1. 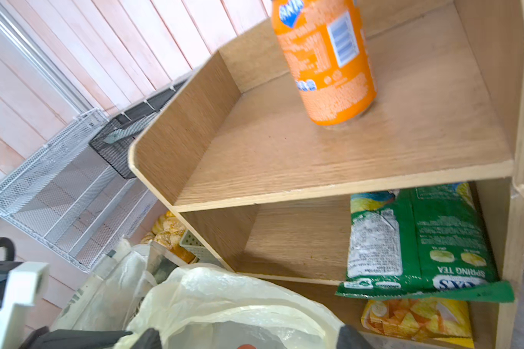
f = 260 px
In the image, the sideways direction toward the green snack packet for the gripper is right.
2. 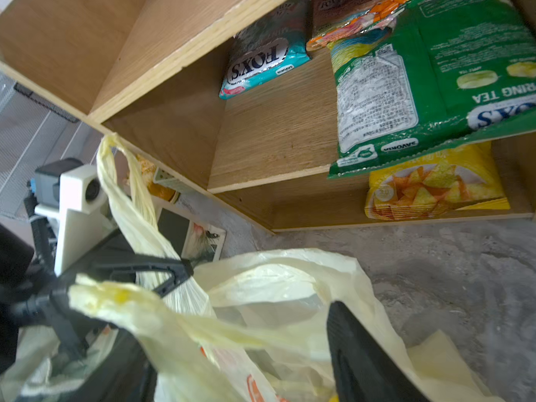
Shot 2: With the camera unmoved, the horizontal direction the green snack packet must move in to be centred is left.
